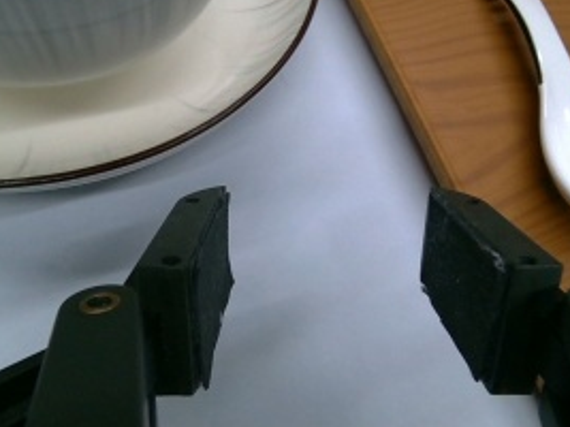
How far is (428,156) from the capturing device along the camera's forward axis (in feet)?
0.517

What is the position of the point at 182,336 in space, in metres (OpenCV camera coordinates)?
(-0.016, 0.020, 0.075)

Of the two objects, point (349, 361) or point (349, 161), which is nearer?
point (349, 361)

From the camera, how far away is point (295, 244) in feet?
0.452

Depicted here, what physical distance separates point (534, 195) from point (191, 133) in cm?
12.0

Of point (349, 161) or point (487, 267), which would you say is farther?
point (349, 161)

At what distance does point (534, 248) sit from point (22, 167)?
122 millimetres

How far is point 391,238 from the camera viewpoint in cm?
14.5

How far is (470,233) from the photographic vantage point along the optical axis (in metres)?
0.084

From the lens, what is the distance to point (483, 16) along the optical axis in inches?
7.55

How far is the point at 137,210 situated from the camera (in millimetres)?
132

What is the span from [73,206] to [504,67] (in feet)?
0.541

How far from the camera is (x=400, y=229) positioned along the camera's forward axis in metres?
0.147

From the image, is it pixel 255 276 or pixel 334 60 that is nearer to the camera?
pixel 255 276

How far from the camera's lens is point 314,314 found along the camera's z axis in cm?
13.0

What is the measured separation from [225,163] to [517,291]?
94 millimetres

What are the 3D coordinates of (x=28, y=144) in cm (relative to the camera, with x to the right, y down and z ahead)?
(-7.1, -1.9, 13.1)

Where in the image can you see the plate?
[88,129]
